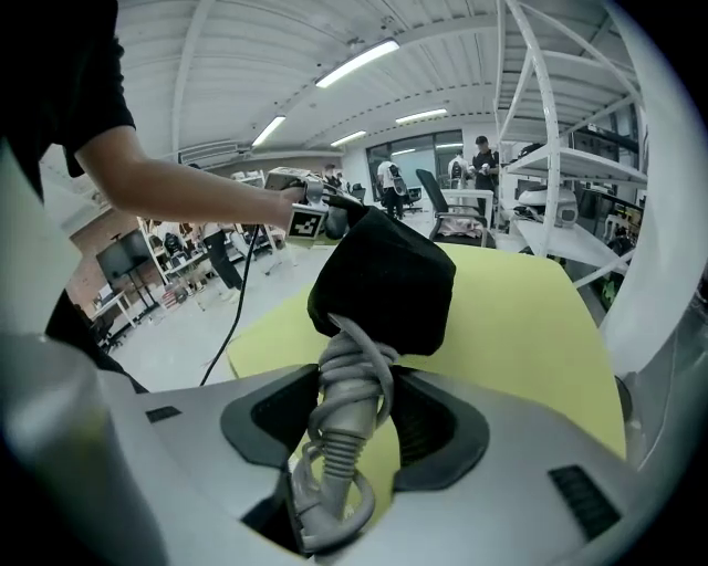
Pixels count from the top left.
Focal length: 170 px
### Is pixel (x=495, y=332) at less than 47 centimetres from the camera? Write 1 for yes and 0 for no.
1

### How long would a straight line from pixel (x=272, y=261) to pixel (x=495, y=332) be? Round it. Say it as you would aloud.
three hundred thirty-six centimetres

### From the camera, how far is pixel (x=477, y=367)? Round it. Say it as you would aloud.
eighteen centimetres

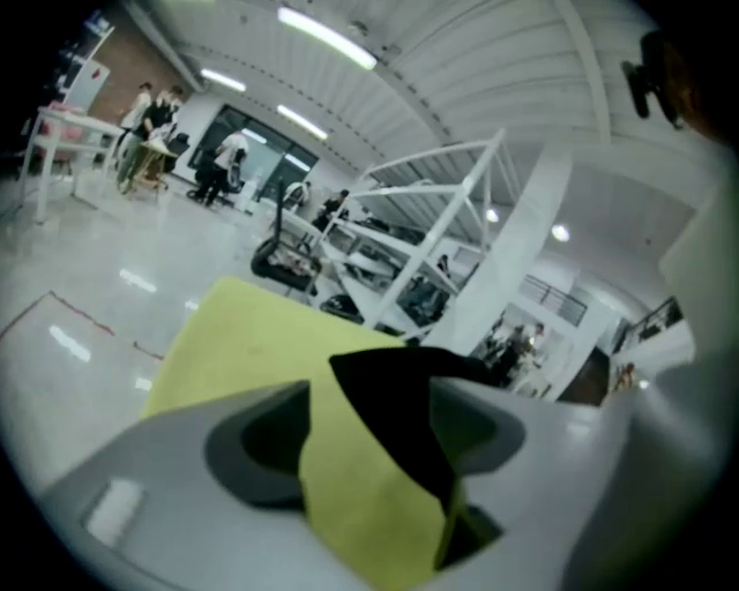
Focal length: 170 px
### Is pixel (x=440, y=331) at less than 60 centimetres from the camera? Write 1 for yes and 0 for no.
0

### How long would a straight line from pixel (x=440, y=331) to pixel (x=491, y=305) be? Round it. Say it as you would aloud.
thirty-six centimetres

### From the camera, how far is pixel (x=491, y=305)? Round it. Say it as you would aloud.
ninety-two centimetres

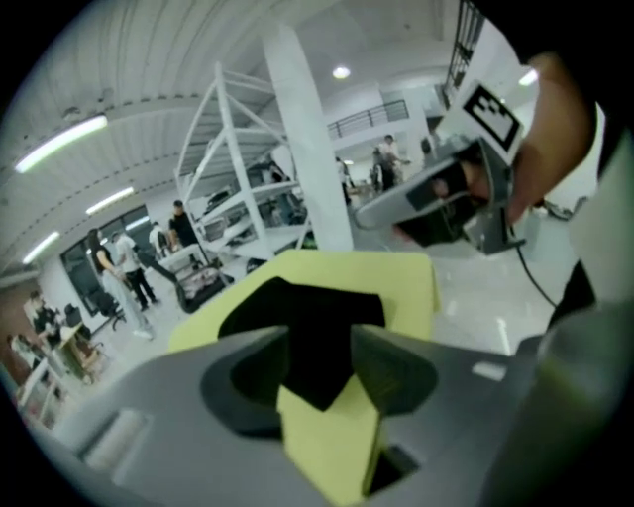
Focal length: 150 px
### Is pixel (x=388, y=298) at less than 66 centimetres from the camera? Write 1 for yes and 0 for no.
1

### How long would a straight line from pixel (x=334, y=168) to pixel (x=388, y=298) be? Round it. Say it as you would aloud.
one hundred six centimetres

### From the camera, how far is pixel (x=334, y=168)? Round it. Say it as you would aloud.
one hundred five centimetres

